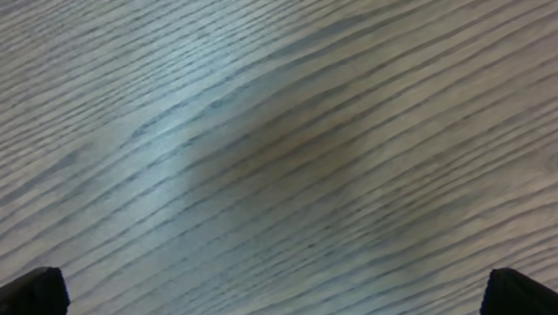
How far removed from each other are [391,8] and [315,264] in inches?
5.81

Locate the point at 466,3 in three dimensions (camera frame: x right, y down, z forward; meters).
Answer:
(0.103, -0.084, 0.237)

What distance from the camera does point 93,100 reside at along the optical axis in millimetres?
232

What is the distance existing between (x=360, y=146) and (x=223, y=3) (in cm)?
10.7

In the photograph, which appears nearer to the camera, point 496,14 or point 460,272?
point 496,14

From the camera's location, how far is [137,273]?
0.25m

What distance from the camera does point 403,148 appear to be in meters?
0.25

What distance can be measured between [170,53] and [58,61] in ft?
0.20

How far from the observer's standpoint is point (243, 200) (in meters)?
0.24

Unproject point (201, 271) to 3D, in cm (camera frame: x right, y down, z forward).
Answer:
(-4.3, 6.4, 24.9)

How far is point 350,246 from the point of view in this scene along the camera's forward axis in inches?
9.96

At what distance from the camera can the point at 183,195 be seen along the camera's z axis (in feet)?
0.80

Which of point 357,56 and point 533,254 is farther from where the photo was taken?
point 533,254

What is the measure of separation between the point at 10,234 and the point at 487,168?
0.27m

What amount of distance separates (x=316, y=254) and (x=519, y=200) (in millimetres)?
121

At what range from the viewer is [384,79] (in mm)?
240

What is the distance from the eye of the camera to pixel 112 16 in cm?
22.6

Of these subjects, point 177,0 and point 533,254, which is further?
point 533,254

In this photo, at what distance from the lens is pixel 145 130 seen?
23.6 cm

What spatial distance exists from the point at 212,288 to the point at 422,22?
0.19 metres

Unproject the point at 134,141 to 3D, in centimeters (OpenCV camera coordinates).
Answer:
(-7.9, -0.9, 23.6)
